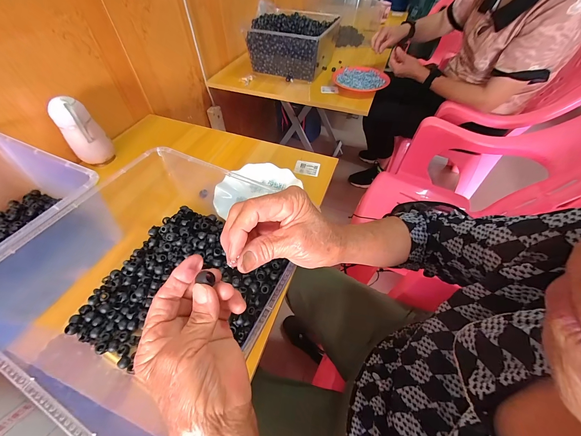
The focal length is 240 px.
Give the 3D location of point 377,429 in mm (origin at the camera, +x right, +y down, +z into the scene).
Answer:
(100, 243, 281)

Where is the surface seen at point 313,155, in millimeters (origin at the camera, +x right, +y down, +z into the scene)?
(61, -166, 644)

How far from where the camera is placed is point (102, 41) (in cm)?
57.5

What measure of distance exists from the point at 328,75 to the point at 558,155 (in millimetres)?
727

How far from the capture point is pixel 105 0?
557 millimetres

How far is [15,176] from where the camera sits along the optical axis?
0.502 meters

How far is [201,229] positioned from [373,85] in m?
0.771

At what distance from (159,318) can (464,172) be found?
117.9 cm

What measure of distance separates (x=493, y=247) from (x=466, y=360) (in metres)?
0.113

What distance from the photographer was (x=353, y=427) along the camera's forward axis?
1.028ft

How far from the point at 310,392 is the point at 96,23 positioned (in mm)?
897

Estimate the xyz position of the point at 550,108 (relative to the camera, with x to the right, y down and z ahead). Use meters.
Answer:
(0.771, -0.326, 0.723)

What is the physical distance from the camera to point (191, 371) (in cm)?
16.4

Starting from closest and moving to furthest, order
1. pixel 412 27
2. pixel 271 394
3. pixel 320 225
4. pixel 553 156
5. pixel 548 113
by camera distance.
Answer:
pixel 320 225, pixel 271 394, pixel 553 156, pixel 548 113, pixel 412 27

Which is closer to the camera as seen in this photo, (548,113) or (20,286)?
(20,286)

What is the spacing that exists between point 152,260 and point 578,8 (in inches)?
40.87

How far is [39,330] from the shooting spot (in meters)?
0.343

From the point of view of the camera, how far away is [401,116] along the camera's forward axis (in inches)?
35.65

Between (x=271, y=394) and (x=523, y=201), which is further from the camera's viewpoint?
(x=523, y=201)

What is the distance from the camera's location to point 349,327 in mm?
443

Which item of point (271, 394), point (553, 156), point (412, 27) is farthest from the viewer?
point (412, 27)

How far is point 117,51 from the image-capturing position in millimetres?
612

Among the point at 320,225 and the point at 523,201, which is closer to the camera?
the point at 320,225
